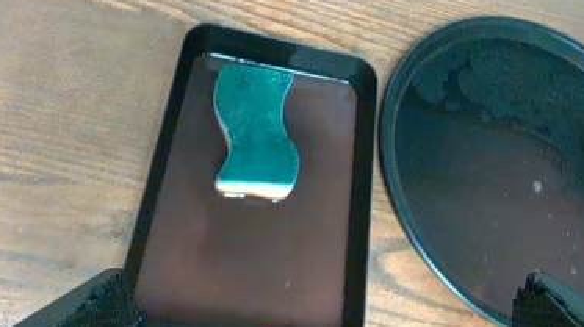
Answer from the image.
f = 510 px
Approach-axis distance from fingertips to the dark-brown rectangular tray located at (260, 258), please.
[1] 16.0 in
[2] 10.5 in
[2] 10.5 in
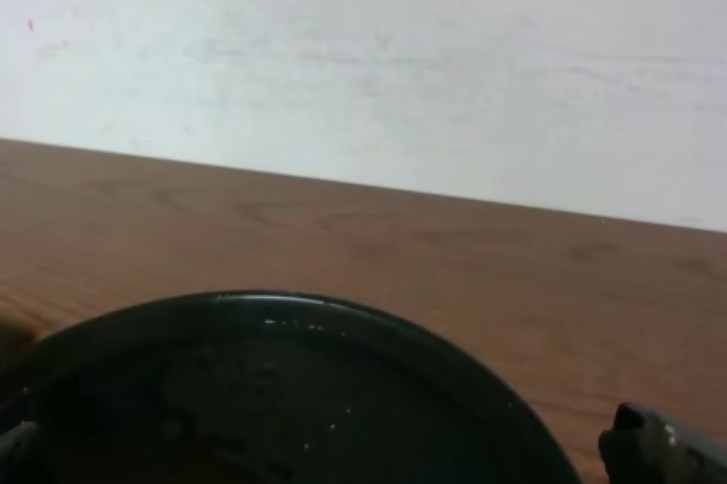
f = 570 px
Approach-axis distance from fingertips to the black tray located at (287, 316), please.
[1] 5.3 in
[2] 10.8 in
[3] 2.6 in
[2] 10.8 in
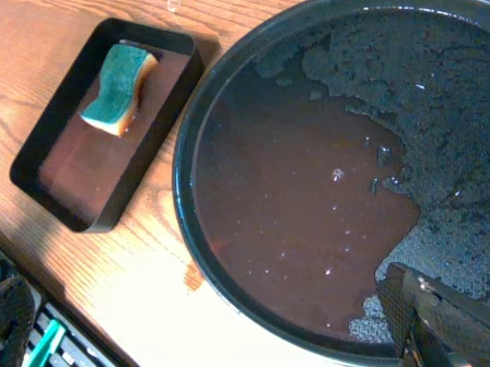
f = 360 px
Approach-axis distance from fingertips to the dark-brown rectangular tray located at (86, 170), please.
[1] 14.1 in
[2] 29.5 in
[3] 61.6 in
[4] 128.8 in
[1] 14.1 in
